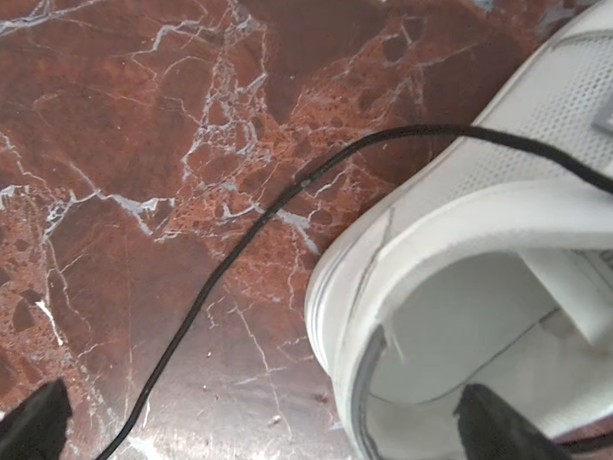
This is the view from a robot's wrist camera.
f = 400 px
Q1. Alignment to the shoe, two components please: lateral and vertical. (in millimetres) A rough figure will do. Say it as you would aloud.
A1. Ninety-five millimetres right, four millimetres up.

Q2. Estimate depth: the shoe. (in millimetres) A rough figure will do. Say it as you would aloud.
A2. One hundred twenty-four millimetres.

